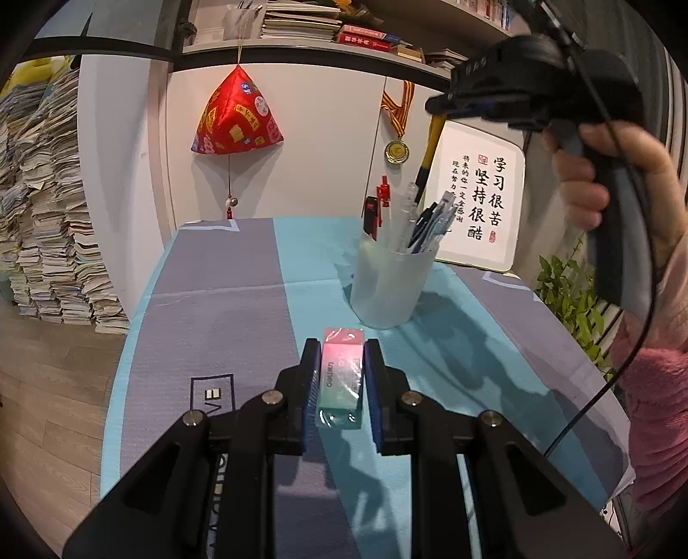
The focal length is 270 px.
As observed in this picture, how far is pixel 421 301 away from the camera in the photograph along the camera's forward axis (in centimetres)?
31.9

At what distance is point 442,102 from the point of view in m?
0.170

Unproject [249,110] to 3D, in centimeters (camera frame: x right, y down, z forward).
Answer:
(-17.6, -31.1, 38.6)

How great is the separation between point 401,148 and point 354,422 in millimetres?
655

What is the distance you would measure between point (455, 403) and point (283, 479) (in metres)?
0.159

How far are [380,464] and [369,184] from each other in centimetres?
63.8

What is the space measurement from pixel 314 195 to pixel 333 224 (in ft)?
0.762

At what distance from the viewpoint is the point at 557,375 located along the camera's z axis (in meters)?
0.234

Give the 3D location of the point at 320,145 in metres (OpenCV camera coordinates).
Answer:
(-0.059, -0.322, 0.571)

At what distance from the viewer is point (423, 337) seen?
0.270 meters

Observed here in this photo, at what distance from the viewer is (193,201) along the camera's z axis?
0.568m

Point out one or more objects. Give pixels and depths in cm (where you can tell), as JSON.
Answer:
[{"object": "yellow pen", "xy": [431, 146]}, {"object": "calligraphy plaque", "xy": [484, 202], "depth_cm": 38.2}, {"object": "pink-and-green eraser", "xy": [342, 379], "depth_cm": 11.1}, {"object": "pen holder", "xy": [389, 282], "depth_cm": 23.6}]

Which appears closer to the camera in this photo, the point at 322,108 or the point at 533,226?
the point at 322,108

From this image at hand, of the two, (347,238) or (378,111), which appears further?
(378,111)

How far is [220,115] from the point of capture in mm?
348

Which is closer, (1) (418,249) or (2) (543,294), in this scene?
(1) (418,249)

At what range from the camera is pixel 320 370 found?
0.113 m

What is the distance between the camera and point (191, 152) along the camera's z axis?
492 mm
